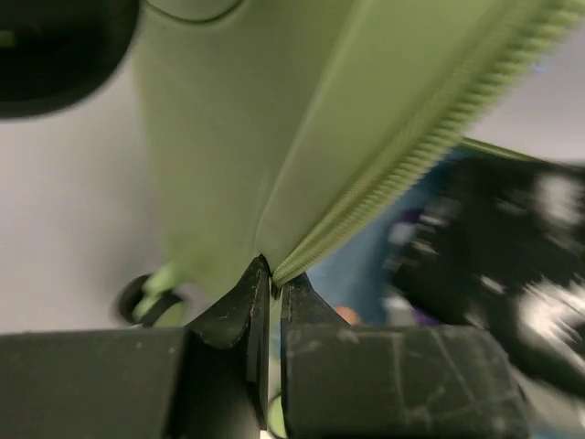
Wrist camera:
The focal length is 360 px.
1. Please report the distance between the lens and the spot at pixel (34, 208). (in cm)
~27.5 centimetres
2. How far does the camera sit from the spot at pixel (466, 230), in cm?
~44.3 centimetres
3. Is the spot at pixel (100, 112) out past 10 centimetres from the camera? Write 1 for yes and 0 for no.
1
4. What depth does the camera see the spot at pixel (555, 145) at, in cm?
~59.4 centimetres
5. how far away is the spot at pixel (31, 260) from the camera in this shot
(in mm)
~287 millimetres
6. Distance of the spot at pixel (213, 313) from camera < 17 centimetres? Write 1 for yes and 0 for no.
1
